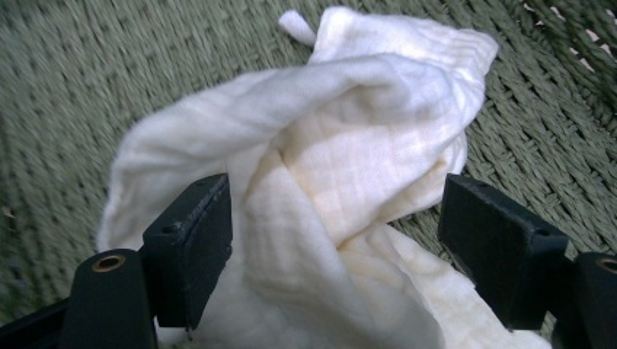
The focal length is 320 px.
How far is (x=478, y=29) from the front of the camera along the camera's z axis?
154mm

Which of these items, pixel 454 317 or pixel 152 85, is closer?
pixel 454 317

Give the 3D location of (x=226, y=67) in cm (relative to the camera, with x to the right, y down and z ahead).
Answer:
(-4.2, -5.5, 16.1)

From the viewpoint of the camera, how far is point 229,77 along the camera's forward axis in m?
0.16

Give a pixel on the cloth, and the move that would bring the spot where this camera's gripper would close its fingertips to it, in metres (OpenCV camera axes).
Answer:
(342, 146), offset (0.002, -0.018, -0.002)

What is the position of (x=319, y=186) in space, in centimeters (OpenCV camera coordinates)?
(0.4, 0.4, 11.6)

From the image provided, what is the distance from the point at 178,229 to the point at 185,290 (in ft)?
0.04

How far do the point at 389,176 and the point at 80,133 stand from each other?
0.501 feet

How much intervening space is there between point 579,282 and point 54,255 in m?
0.19

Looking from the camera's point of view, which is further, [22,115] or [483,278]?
[22,115]

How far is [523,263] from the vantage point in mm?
67

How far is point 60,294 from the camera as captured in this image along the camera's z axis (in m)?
0.14

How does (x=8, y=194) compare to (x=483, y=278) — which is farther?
(x=8, y=194)

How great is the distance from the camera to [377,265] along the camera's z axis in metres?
0.12

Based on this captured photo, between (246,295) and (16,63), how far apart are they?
177 mm

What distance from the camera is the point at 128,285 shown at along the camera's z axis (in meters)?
0.06

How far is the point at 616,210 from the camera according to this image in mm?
133

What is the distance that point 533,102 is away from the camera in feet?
0.47
